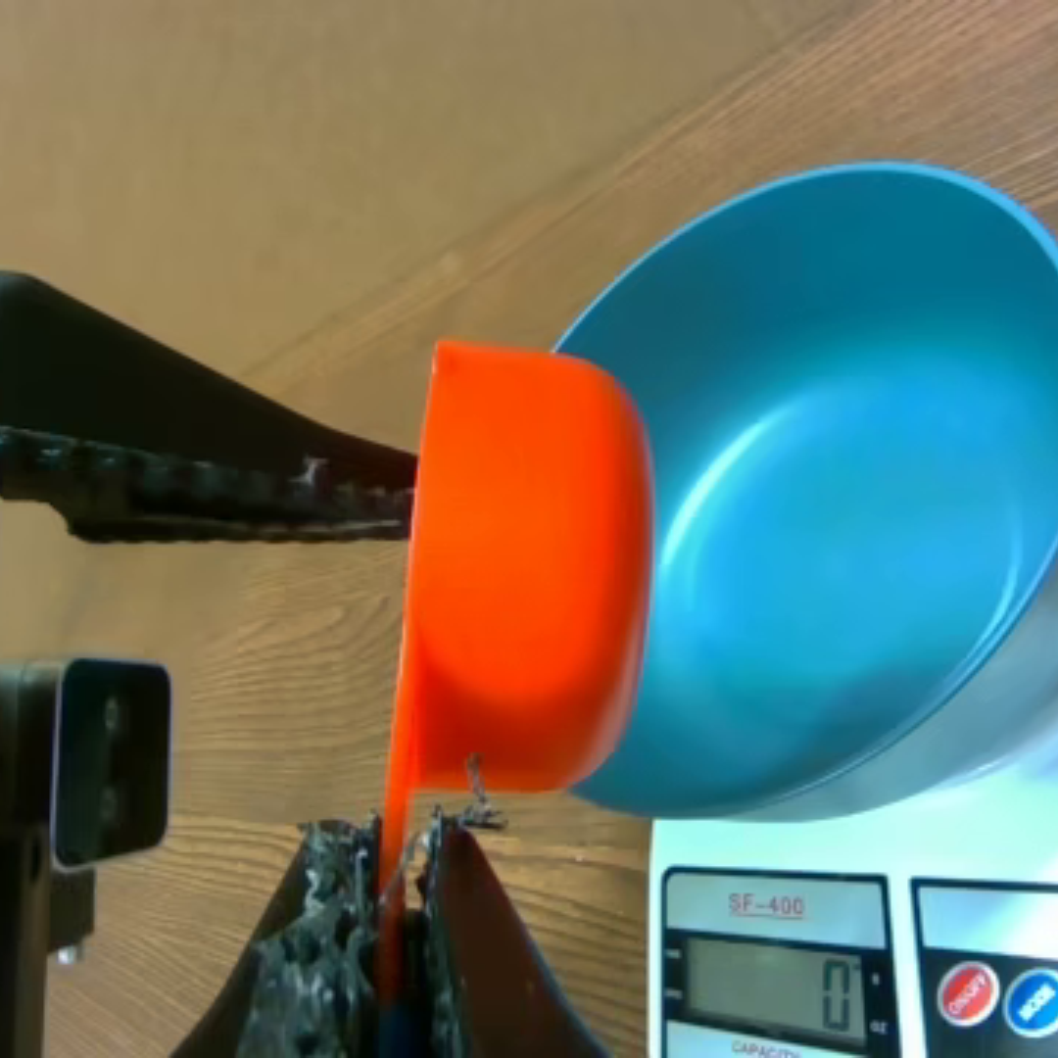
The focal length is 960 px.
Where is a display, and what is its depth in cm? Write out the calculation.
Pixel: (774, 985)
Edges: (690, 979), (862, 1000)
Span in pixels = √((862 - 690)² + (1000 - 979)²) = 173 px
Physical span ≈ 4.7 cm
Distance = focal length · physical span / span in pixels = 960 · 4.7 / 173 = 26.1 cm
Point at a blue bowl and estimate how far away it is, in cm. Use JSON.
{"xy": [847, 342], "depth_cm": 27.3}
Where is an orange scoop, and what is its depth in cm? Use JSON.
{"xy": [533, 504], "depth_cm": 9.4}
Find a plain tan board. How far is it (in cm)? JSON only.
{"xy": [221, 160], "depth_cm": 60.6}
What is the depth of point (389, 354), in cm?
63.2
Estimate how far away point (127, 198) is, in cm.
66.1
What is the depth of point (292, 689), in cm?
54.1
